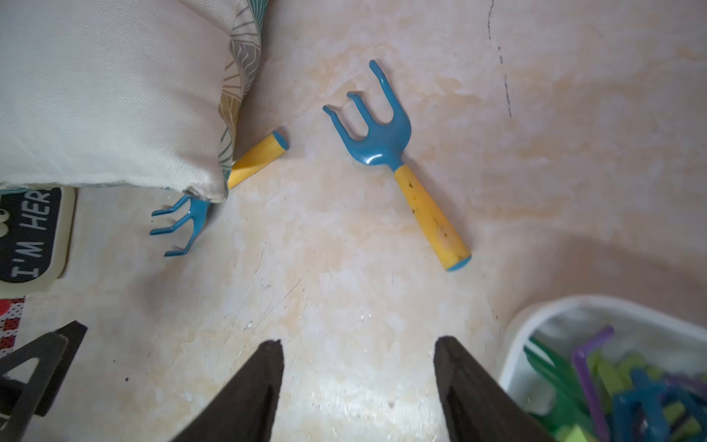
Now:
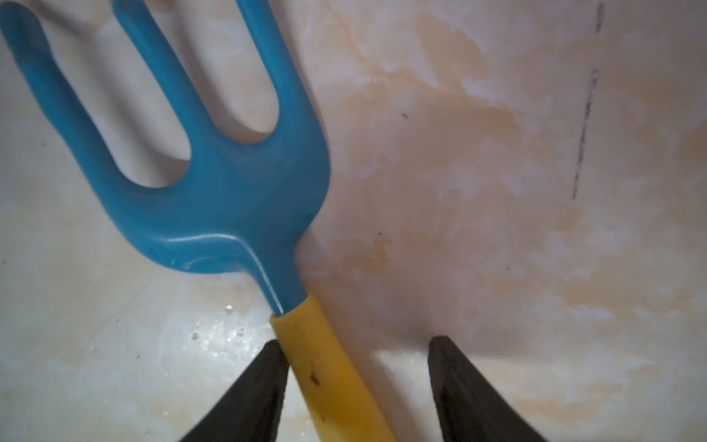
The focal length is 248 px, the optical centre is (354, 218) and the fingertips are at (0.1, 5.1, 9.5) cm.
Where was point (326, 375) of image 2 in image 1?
[413, 184]
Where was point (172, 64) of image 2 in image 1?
[364, 107]
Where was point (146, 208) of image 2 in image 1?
[357, 147]
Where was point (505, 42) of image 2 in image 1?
[467, 76]
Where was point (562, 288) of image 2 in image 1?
[517, 152]
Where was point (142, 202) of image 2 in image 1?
[356, 146]
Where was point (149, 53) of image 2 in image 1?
[358, 107]
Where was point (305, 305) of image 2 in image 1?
[405, 165]
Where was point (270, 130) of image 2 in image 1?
[390, 121]
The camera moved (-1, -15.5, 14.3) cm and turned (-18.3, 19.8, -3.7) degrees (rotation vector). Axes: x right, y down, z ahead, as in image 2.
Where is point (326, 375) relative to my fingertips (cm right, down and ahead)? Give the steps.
In image 1: (413, 184)
Lens distortion: small
Corrected for the turn = (413, 184) rotated by (18.3, -19.8, 3.7) degrees = (332, 99)
Shift in y = 99 − 375 = -276 px
Pixels from centre = 99 − 218 = -119 px
Depth = (focal length × move down − pixels from centre × move ahead) ÷ shift = (248 × (-15.5) − (-119) × 14.3) ÷ (-276) = (-3844 − (-1701.7)) ÷ (-276) = -2142.3 ÷ (-276) = 7.8 cm
Right of the camera ≈ -0.9 cm
Down from the camera ≈ 4.6 cm
From the fingertips = (right, down, depth) − fingertips = (-0.9, 4.6, 7.8) − (0.1, 5.1, 9.5) = (-1.0, -0.5, -1.7) cm
Would closing now pinch that exact spot? maybe
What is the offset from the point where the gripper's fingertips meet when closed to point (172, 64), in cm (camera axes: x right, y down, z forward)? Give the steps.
In image 1: (364, 107)
Lens distortion: small
Corrected for the turn = (364, 107) rotated by (18.3, -19.8, 3.7) degrees = (279, -20)
Shift in x = 279 − 172 = 107 px
Pixels from centre = 279 − 354 = -75 px
Depth = (focal length × move right − pixels from centre × move ahead) ÷ shift = (248 × (-1) − (-75) × 14.3) ÷ 107 = (-248 − (-1072.5)) ÷ 107 = 824.5 ÷ 107 = 7.7 cm
Right of the camera ≈ -5.7 cm
Down from the camera ≈ -4.5 cm
From the fingertips = (right, down, depth) − fingertips = (-5.7, -4.5, 7.7) − (0.1, 5.1, 9.5) = (-5.8, -9.6, -1.8) cm
Would closing now pinch that exact spot? no
